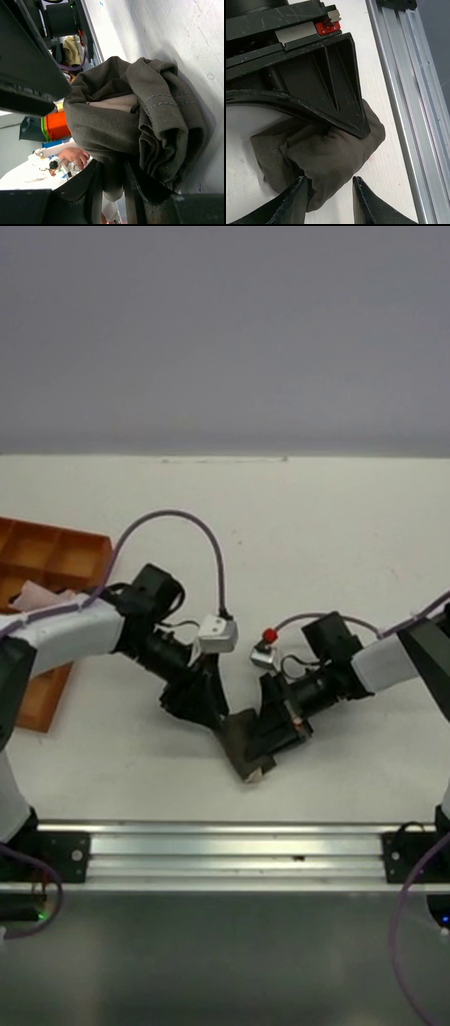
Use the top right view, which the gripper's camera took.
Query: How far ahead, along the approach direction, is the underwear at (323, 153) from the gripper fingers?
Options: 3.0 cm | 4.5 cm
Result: 3.0 cm
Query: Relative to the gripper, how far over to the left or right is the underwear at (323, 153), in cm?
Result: 0.7 cm to the left
